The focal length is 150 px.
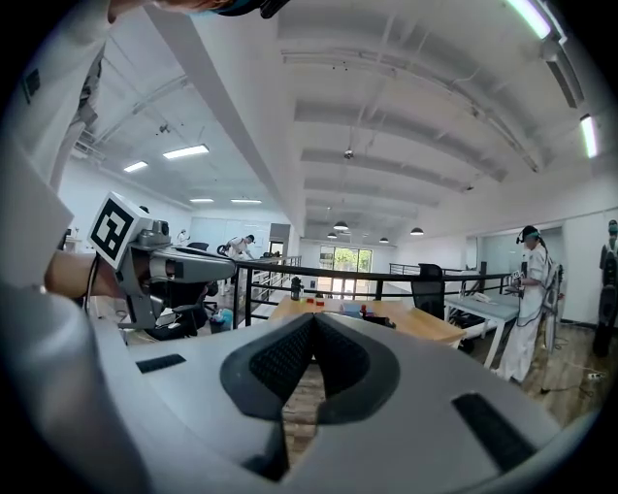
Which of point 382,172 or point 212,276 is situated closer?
point 212,276

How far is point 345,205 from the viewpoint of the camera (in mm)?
6230

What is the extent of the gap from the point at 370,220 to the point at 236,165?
6108 millimetres

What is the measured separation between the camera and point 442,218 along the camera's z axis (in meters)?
4.47

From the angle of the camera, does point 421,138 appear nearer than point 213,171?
Yes

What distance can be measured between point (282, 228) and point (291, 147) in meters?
3.65

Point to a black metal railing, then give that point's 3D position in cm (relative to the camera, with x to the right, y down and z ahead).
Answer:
(371, 276), at (66.3, 31.5, 148.3)

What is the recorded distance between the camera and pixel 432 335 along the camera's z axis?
612 mm

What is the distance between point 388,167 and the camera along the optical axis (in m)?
3.52

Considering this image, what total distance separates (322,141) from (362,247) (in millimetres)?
5047

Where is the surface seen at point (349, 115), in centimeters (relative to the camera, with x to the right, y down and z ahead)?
(72.7, -239.4, 204.3)

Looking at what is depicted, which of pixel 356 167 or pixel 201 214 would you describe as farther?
pixel 201 214

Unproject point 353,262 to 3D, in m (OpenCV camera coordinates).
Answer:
(2.082, 0.732, 6.647)

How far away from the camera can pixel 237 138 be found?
3.767 ft

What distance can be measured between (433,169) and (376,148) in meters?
1.93

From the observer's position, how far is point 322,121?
2167 mm

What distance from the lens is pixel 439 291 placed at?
1.24 meters

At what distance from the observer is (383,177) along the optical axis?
415.7 centimetres
